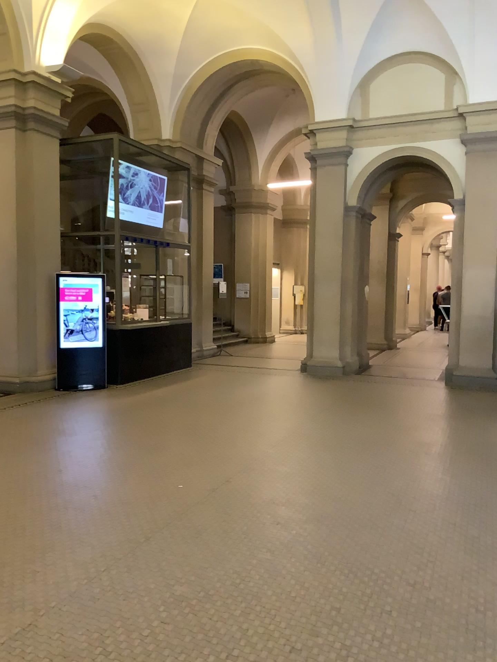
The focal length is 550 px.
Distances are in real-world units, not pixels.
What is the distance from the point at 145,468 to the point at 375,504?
6.36 ft

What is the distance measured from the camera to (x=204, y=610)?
2.71 meters

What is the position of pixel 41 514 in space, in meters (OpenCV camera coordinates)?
(-1.41, 1.31, 3.76)

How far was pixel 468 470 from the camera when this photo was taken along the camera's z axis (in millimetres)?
4641

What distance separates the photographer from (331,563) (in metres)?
3.17

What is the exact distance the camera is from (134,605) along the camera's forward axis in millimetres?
2736

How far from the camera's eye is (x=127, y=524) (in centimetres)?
362

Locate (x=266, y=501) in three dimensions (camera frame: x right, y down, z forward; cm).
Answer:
(14, 131, 404)

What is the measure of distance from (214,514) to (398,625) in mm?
1537

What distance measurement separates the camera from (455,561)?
10.6 feet

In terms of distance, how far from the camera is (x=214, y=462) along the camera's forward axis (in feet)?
15.9

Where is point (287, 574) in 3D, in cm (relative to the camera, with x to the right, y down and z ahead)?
(22, 139, 306)

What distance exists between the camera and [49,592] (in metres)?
2.82

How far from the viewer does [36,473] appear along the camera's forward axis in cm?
454
